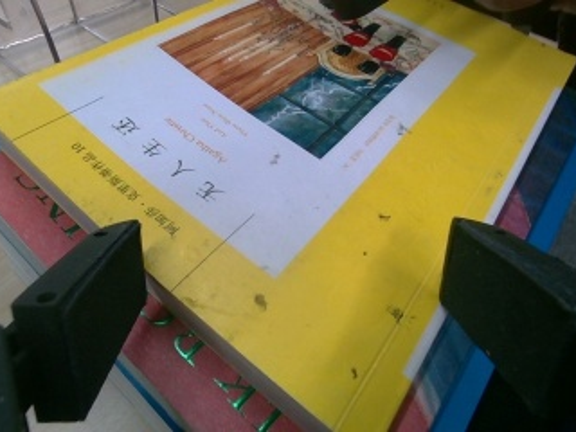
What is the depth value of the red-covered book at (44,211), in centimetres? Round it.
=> Roughly 12 centimeters.
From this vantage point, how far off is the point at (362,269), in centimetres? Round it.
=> Roughly 11 centimeters.
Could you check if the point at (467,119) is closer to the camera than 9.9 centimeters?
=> No.
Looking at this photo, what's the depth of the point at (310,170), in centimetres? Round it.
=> Roughly 13 centimeters.
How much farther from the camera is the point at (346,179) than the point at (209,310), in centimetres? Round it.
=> Roughly 4 centimeters.
